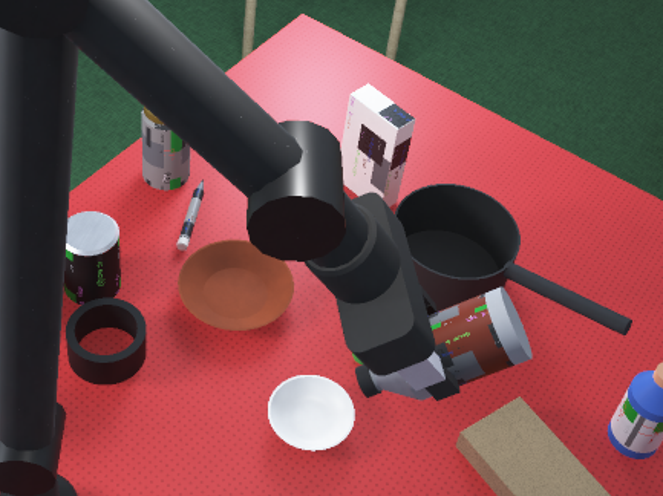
The segment joining the can at (x=92, y=257) and the pot at (x=476, y=248) has a length of 54 cm.
From the viewpoint of this photo, the can at (x=92, y=257) is 135 cm away.
A string stretched from the spot at pixel (x=45, y=164) to the marker at (x=190, y=218) would measure 75 cm.
The spot at pixel (x=657, y=184) is more remote from the camera than the spot at pixel (x=250, y=92) by 105 cm.
Between the pot at (x=476, y=248) and the spot at pixel (x=54, y=392), the one more in the foreground is the spot at pixel (x=54, y=392).
The estimated depth of the spot at pixel (x=640, y=332) from the camera is 150 cm.
The actual distance between the spot at pixel (x=54, y=392) and the spot at pixel (x=657, y=184) is close to 208 cm.
The segment joining the spot at pixel (x=250, y=92) and the spot at pixel (x=72, y=221) has a length of 46 cm.
